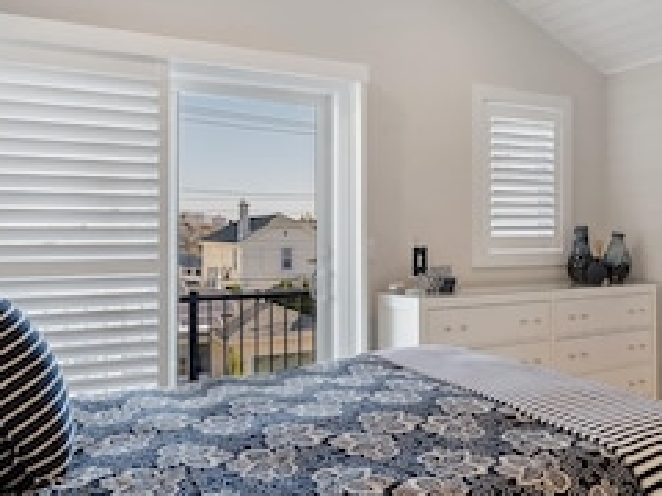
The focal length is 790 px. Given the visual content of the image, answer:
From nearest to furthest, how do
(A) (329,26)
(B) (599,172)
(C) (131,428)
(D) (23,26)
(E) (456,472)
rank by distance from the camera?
(E) (456,472), (C) (131,428), (D) (23,26), (A) (329,26), (B) (599,172)

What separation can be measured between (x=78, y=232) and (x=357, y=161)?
4.69ft

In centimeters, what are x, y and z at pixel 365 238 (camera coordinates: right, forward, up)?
(22, 454, 6)

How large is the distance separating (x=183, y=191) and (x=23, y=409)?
2694mm

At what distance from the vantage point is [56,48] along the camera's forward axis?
387cm

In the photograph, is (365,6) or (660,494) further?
(365,6)

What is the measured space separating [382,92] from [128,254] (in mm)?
1630

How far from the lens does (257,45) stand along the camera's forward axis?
4299 mm

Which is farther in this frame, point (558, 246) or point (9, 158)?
point (558, 246)

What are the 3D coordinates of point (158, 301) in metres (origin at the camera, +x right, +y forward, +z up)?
(-0.74, 4.02, -0.24)

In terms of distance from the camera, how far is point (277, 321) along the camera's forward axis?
181 inches

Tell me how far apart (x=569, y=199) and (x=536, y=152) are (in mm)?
414

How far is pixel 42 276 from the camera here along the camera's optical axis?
3853mm

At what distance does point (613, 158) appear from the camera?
17.0 feet

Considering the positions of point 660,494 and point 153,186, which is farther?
point 153,186

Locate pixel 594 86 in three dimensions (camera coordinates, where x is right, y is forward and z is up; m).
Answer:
(1.82, 5.21, 1.13)

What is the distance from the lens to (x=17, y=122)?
3.83 metres

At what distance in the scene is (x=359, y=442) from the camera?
182 centimetres

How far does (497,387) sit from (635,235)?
323cm

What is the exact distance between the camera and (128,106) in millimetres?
3986

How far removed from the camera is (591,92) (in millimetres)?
5200

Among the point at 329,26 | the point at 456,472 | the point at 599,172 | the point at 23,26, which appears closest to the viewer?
the point at 456,472

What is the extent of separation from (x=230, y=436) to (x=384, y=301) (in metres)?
2.60
